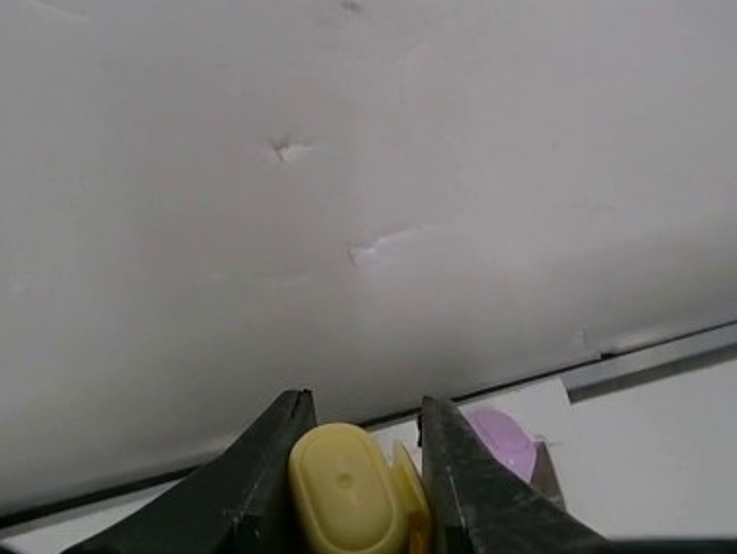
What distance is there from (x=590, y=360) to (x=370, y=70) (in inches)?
9.28

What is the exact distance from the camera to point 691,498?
0.310 m

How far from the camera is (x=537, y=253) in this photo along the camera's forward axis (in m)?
0.295

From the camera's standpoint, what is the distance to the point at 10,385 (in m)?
0.313

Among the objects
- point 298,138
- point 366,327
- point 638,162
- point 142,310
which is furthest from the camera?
point 366,327

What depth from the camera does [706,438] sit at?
31.9cm

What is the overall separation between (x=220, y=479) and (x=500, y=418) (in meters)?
0.114

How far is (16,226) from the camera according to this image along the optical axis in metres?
0.233

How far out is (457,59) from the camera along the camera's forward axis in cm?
20.7

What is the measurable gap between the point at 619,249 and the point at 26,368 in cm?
24.1

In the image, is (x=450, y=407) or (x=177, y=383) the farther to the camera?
(x=177, y=383)

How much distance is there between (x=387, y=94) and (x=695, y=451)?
8.36 inches

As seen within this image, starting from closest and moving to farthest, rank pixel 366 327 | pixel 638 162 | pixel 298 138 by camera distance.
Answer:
pixel 298 138, pixel 638 162, pixel 366 327

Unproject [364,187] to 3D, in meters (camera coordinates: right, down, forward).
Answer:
(-0.001, -0.028, 0.245)

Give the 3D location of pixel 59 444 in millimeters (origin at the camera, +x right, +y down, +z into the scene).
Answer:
(-149, 81, 367)

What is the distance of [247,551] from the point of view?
0.081 meters

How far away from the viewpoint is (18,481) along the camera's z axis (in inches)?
15.69

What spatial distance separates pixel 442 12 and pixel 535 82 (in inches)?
1.57

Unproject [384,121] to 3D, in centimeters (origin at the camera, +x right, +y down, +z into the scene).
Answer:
(0.5, -4.4, 22.2)

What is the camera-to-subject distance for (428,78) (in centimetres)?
21.1

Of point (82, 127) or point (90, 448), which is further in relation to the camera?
point (90, 448)

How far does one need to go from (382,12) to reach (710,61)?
0.102 metres

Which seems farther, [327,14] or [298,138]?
[298,138]
